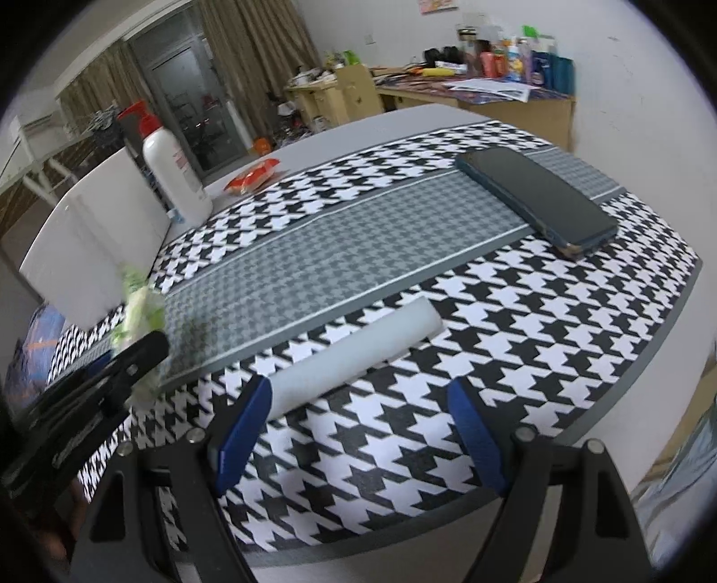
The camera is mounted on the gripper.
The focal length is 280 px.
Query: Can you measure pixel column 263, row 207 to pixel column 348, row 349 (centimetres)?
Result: 22.4 cm
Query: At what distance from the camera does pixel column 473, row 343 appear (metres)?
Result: 0.133 m
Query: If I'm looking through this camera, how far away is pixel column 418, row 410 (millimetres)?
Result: 120 mm
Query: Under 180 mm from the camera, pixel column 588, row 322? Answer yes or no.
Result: Yes
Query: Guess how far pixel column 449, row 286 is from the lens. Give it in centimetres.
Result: 15.9 cm
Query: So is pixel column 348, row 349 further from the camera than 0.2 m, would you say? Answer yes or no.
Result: No
